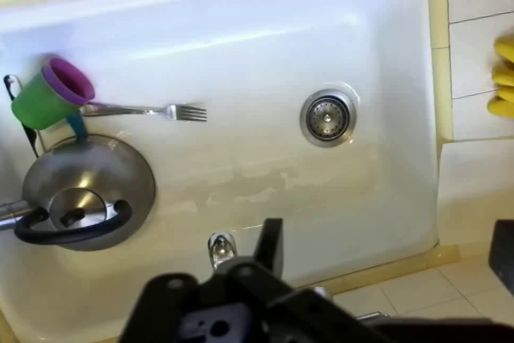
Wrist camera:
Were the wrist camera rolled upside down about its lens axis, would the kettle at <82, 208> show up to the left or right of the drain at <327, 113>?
Right.
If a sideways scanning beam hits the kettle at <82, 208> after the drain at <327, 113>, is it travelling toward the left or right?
Left.
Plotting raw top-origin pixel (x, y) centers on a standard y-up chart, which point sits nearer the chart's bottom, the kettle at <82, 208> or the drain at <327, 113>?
The drain.
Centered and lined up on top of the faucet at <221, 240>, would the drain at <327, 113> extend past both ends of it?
Yes.
